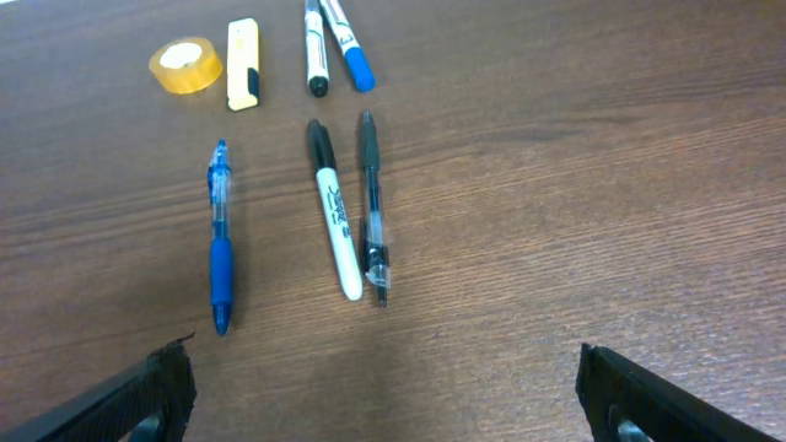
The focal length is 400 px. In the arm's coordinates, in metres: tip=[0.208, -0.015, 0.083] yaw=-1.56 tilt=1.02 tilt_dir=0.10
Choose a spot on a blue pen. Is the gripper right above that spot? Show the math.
Blue pen: pixel (219, 172)
Where the gripper would land: (420, 419)
Offset right in the image ≈ -0.128 m
Offset up in the image ≈ 0.147 m
Image right, in the arm's axes = (cos(yaw), sin(yaw)) = (cos(-1.56), sin(-1.56)) = (0.011, -1.000)
Image up, in the arm's axes = (-sin(yaw), cos(yaw)) = (1.000, 0.011)
Move = offset right * image right + offset up * image up = -0.128 * (0.011, -1.000) + 0.147 * (1.000, 0.011) = (0.146, 0.130) m
New position = tip + move = (0.208, -0.015) + (0.146, 0.130) = (0.354, 0.115) m
Length of the move = sqrt(0.146^2 + 0.130^2) = 0.195 m
Lined up (within 0.02 m)? 0.195 >= 0.02, so no
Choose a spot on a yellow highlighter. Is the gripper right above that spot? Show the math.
Yellow highlighter: pixel (243, 30)
Where the gripper would land: (420, 419)
Offset right in the image ≈ -0.145 m
Offset up in the image ≈ 0.307 m
Image right, in the arm's axes = (cos(yaw), sin(yaw)) = (cos(-1.56), sin(-1.56)) = (0.011, -1.000)
Image up, in the arm's axes = (-sin(yaw), cos(yaw)) = (1.000, 0.011)
Move = offset right * image right + offset up * image up = -0.145 * (0.011, -1.000) + 0.307 * (1.000, 0.011) = (0.305, 0.148) m
New position = tip + move = (0.208, -0.015) + (0.305, 0.148) = (0.513, 0.133) m
Length of the move = sqrt(0.305^2 + 0.148^2) = 0.339 m
Lined up (within 0.02 m)? 0.339 >= 0.02, so no
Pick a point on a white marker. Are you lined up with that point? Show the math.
White marker: pixel (321, 146)
Where the gripper would land: (420, 419)
Offset right in the image ≈ -0.059 m
Offset up in the image ≈ 0.161 m
Image right, in the arm's axes = (cos(yaw), sin(yaw)) = (cos(-1.56), sin(-1.56)) = (0.011, -1.000)
Image up, in the arm's axes = (-sin(yaw), cos(yaw)) = (1.000, 0.011)
Move = offset right * image right + offset up * image up = -0.059 * (0.011, -1.000) + 0.161 * (1.000, 0.011) = (0.160, 0.061) m
New position = tip + move = (0.208, -0.015) + (0.160, 0.061) = (0.368, 0.046) m
Length of the move = sqrt(0.160^2 + 0.061^2) = 0.171 m
Lined up (within 0.02 m)? 0.171 >= 0.02, so no
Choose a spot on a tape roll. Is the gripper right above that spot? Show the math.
Tape roll: pixel (187, 66)
Where the gripper would land: (420, 419)
Offset right in the image ≈ -0.180 m
Offset up in the image ≈ 0.256 m
Image right, in the arm's axes = (cos(yaw), sin(yaw)) = (cos(-1.56), sin(-1.56)) = (0.011, -1.000)
Image up, in the arm's axes = (-sin(yaw), cos(yaw)) = (1.000, 0.011)
Move = offset right * image right + offset up * image up = -0.180 * (0.011, -1.000) + 0.256 * (1.000, 0.011) = (0.254, 0.183) m
New position = tip + move = (0.208, -0.015) + (0.254, 0.183) = (0.462, 0.168) m
Length of the move = sqrt(0.254^2 + 0.183^2) = 0.313 m
Lined up (within 0.02 m)? 0.313 >= 0.02, so no
